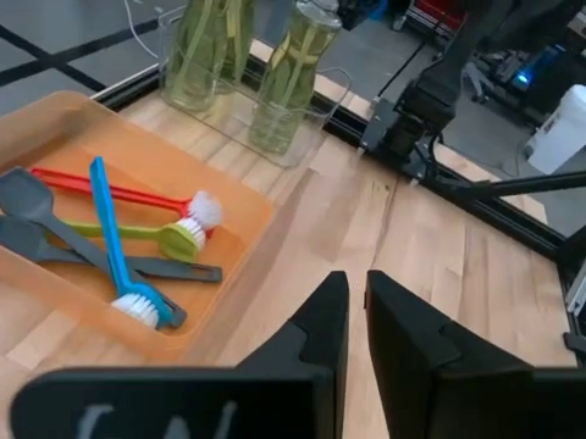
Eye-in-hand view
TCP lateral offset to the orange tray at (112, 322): Left 17.5 cm.
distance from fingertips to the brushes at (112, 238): 32.0 cm.
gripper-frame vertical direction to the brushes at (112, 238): Down.
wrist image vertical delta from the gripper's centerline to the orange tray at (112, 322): Down 12.3 cm.
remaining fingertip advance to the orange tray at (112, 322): 16.5 cm.
